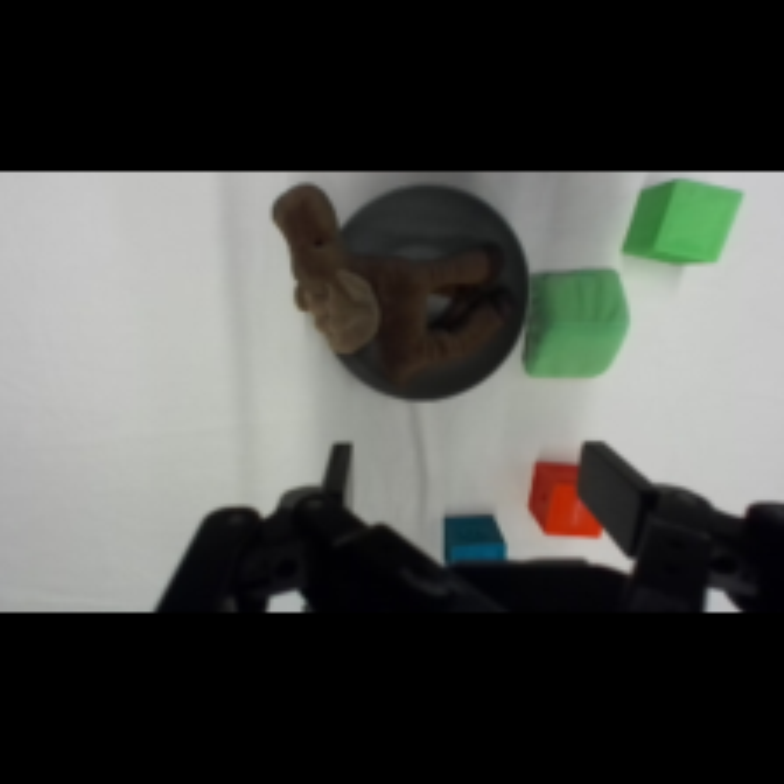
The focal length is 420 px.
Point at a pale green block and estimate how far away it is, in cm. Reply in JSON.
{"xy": [575, 323], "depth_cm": 37.5}
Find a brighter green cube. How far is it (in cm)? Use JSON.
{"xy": [684, 222], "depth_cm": 34.6}
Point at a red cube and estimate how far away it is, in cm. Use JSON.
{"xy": [561, 498], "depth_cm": 40.9}
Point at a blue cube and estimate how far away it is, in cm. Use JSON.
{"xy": [470, 537], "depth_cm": 43.2}
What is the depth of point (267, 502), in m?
0.47
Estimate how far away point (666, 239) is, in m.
0.35
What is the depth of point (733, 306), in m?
0.41
